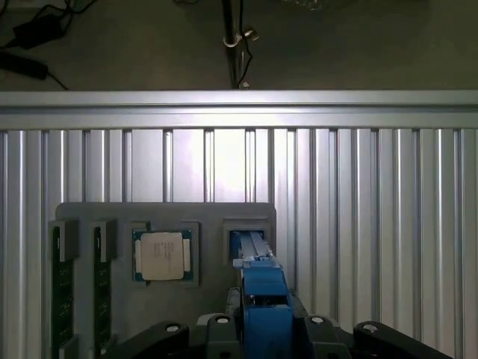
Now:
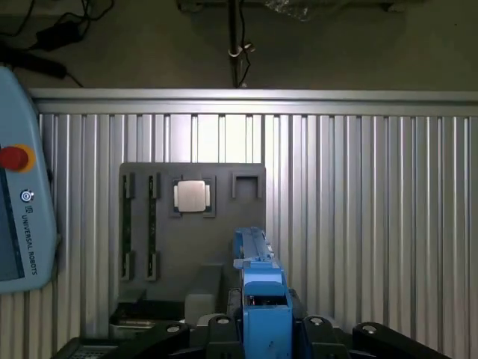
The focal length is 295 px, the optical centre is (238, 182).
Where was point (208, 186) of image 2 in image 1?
[187, 241]
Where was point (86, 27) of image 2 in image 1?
[68, 21]
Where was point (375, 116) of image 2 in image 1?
[440, 128]
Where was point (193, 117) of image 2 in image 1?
[166, 133]
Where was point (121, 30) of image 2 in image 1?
[108, 24]
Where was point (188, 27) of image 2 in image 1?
[183, 20]
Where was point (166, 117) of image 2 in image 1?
[126, 133]
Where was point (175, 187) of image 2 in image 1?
[136, 242]
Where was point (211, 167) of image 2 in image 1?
[193, 211]
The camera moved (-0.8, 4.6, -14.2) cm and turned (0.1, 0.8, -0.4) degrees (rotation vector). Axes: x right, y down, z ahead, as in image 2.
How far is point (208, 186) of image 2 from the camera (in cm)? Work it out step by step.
Same point in image 1: (187, 241)
Lens distortion: small
With the camera's turn undone = (187, 241) rotated by (-0.1, -0.8, 0.4) degrees = (182, 241)
Parallax in y = 241 − 186 = 55 px
Pixels from centre = 241 − 182 = 59 px
Depth = (focal length × move down − pixels from centre × move ahead) ÷ parallax = (295 × 4.6 − 59 × (-14.2)) ÷ 55 = (1357 − (-837.8)) ÷ 55 = 2194.8 ÷ 55 = 39.9 cm
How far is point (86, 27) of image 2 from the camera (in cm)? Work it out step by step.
Same point in image 1: (68, 21)
Lens distortion: small
With the camera's turn undone = (68, 21) rotated by (-0.1, -0.8, 0.4) degrees = (64, 19)
Parallax in x = 64 − 86 = -22 px
Pixels from centre = 64 − 238 = -174 px
Depth = (focal length × move right − pixels from centre × move ahead) ÷ parallax = (295 × (-0.8) − (-174) × (-14.2)) ÷ (-22) = (-236 − 2470.8) ÷ (-22) = -2706.8 ÷ (-22) = 123.0 cm
